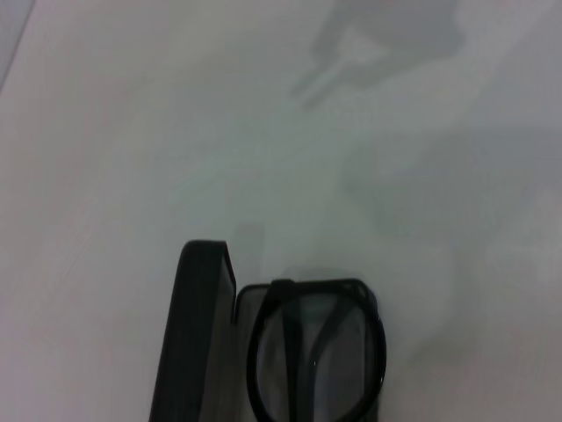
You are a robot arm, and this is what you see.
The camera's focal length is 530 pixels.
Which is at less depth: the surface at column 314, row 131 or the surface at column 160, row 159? surface at column 314, row 131
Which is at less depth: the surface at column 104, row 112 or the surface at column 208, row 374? surface at column 208, row 374
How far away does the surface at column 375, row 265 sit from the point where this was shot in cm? 24.2
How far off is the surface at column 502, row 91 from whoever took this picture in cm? 25.0
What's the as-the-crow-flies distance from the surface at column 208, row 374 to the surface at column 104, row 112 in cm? 25.1
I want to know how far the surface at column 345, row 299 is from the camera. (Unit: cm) 22.0
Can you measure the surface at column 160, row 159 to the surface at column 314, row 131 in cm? 10.3
